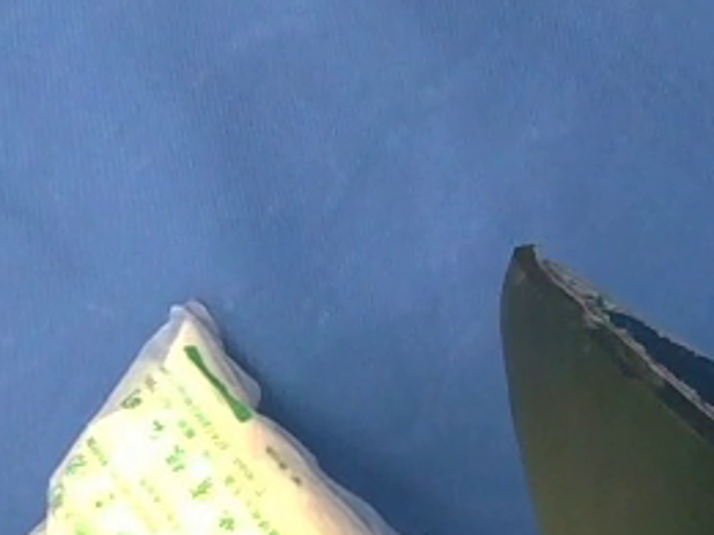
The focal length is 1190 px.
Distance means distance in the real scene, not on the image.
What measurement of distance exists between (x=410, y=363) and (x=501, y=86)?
59 millimetres

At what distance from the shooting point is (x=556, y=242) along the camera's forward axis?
242mm

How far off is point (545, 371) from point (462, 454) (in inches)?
4.67

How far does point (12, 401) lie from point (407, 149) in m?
0.103

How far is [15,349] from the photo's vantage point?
0.258m

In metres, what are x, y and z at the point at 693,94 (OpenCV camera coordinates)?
(0.065, -0.034, 0.236)

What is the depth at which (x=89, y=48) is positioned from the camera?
0.818 ft

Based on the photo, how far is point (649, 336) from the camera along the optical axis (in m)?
0.119

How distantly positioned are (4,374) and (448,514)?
0.328 ft

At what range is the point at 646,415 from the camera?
10.1cm

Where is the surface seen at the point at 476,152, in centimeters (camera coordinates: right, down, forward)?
(2.3, -2.4, 24.2)

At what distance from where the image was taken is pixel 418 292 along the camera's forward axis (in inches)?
9.70

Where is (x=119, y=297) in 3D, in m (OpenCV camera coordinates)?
(-0.052, 0.006, 0.254)

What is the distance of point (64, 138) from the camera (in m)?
0.252

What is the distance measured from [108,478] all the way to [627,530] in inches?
5.66

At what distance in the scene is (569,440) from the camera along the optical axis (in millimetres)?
124

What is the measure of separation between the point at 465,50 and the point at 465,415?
74 mm

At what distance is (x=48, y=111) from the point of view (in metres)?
0.252
